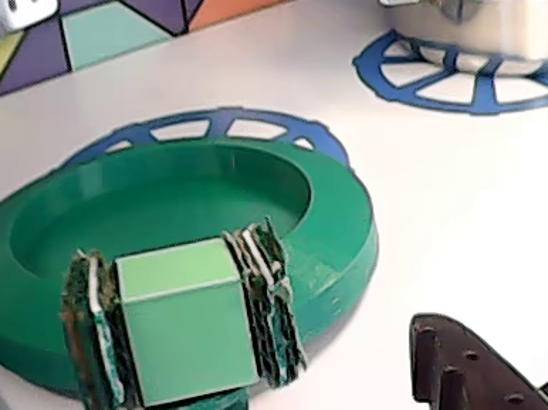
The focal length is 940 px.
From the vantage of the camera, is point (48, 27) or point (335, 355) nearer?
point (335, 355)

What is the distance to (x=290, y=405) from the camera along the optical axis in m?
0.206

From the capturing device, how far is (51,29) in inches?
15.91

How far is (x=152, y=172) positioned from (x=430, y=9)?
0.126m

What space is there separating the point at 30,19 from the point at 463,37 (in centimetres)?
17.5

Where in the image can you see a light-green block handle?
(188, 315)

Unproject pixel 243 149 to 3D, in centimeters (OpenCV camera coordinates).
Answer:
(-0.9, -1.7, 29.0)

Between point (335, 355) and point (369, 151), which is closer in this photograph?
point (335, 355)

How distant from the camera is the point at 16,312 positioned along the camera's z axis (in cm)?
22.5

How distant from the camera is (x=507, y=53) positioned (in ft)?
1.094

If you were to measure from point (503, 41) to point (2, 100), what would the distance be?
0.690 ft

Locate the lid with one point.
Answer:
(196, 203)

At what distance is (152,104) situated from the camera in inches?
14.41

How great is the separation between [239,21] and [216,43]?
2.9 cm

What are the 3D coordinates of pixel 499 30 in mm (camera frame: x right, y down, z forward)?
(82, -63, 331)

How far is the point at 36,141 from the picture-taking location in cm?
35.3

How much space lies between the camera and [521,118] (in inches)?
12.36

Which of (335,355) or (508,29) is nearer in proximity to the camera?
(335,355)

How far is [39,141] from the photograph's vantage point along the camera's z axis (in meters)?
0.353
